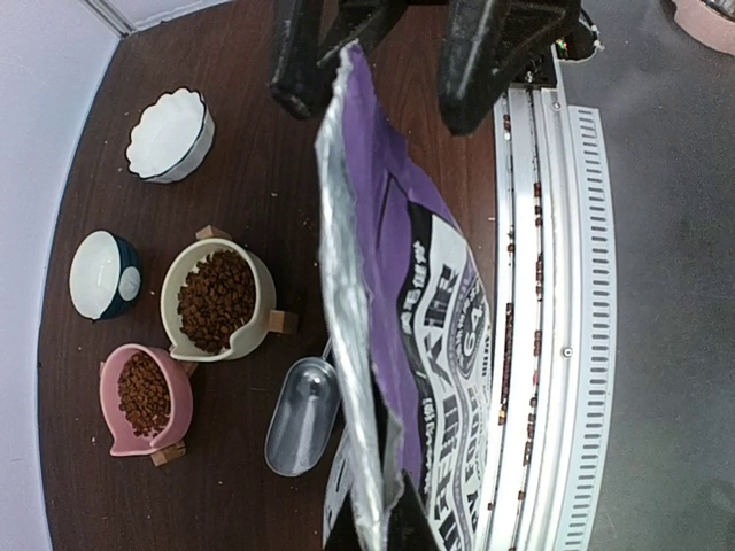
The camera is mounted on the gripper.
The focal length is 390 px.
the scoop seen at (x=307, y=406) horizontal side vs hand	left
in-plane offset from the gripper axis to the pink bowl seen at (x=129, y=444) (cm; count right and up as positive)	-29.3, -23.0
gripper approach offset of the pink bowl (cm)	18.8
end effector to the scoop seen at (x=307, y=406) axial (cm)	22.2
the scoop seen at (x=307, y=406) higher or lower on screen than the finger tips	higher
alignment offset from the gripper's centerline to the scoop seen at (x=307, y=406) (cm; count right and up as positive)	-7.4, -17.3
